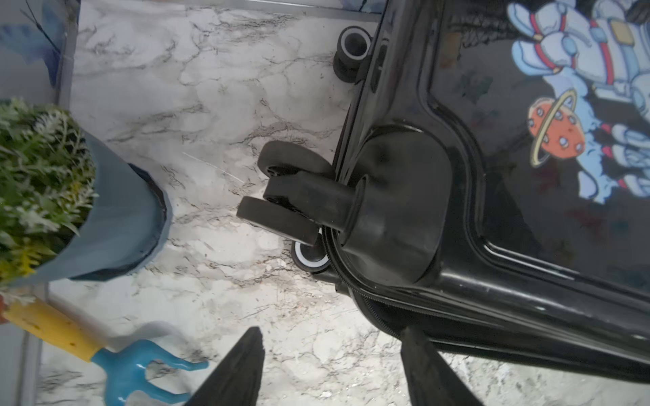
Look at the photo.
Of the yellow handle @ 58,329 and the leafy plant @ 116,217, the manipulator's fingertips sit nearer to the leafy plant.
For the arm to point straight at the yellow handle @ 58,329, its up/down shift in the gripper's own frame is 0.121 m down.
